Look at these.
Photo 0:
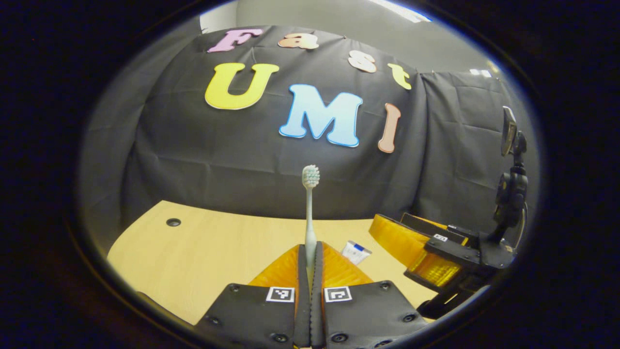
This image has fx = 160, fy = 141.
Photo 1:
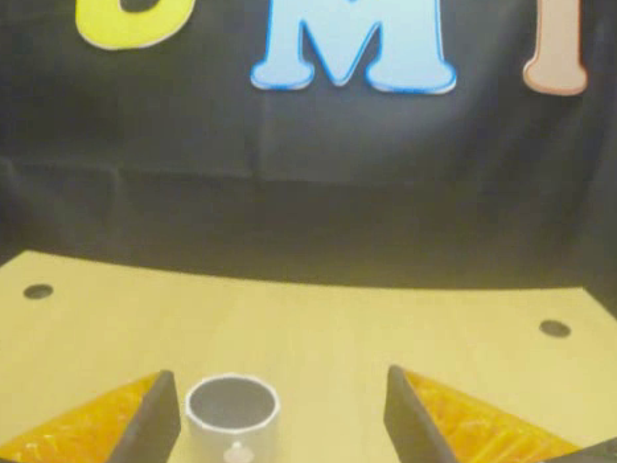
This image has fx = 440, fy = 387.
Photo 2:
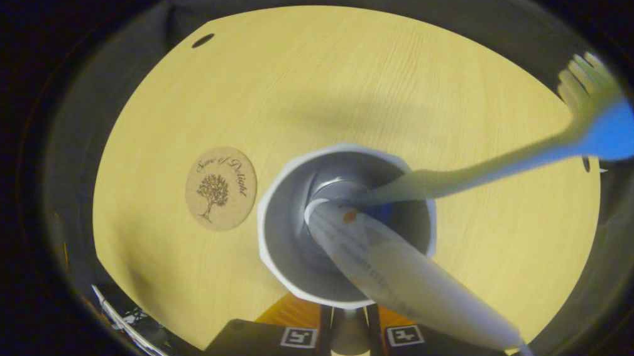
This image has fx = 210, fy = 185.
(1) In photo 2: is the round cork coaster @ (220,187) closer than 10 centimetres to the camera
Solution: no
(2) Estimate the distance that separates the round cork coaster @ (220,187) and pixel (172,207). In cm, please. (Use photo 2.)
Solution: 7.2
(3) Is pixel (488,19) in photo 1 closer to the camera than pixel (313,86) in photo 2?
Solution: no
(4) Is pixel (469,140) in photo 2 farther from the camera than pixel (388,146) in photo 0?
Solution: no
